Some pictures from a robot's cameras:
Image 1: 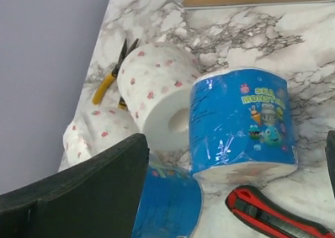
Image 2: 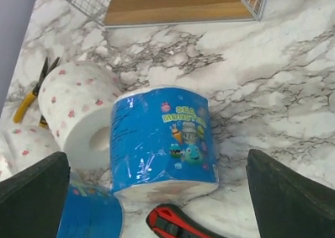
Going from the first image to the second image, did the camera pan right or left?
right
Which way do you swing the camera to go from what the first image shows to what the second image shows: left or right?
right
